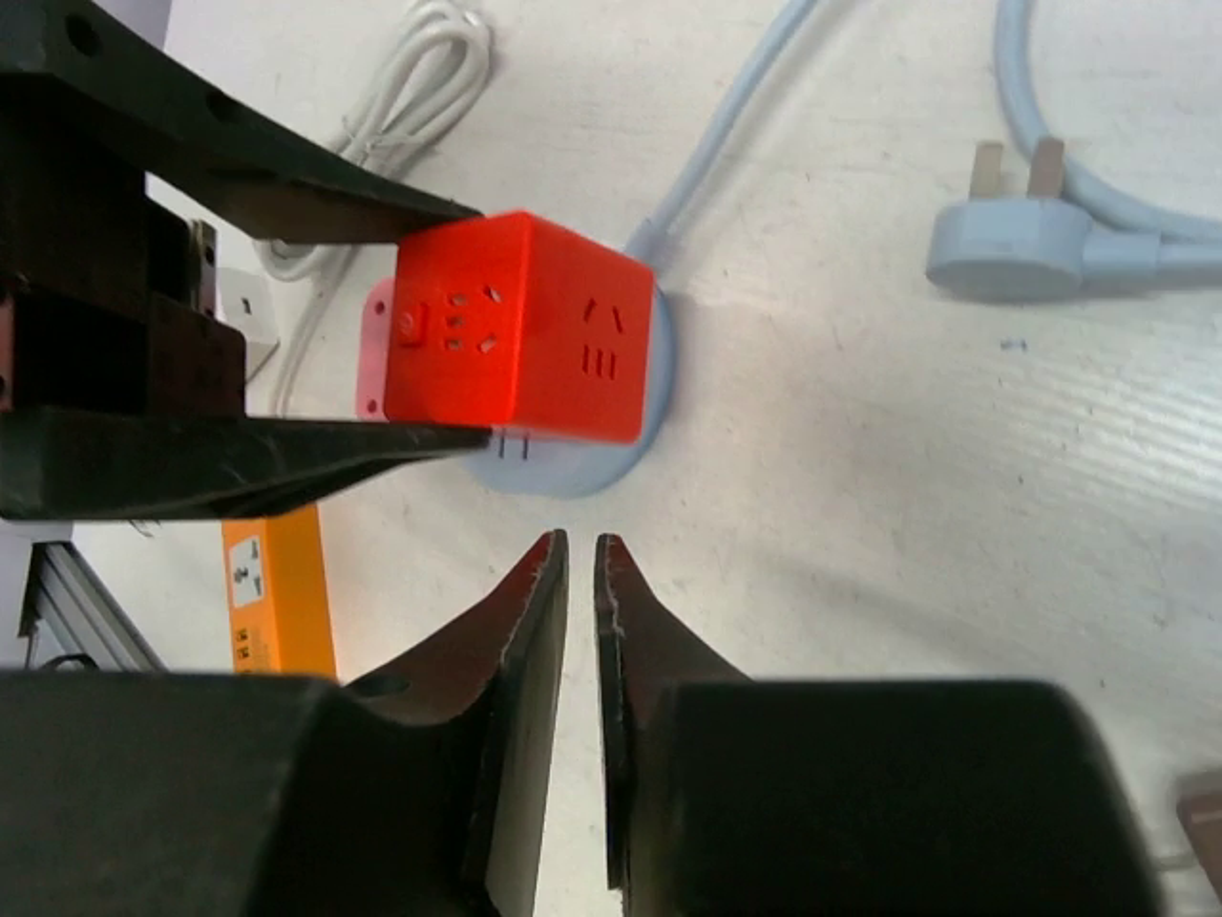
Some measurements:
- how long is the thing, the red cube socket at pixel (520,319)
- around 8cm
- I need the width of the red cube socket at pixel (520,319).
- Around 6cm across.
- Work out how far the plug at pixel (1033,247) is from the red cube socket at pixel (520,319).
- Close to 13cm.
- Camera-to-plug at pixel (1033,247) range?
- 17cm from the camera.
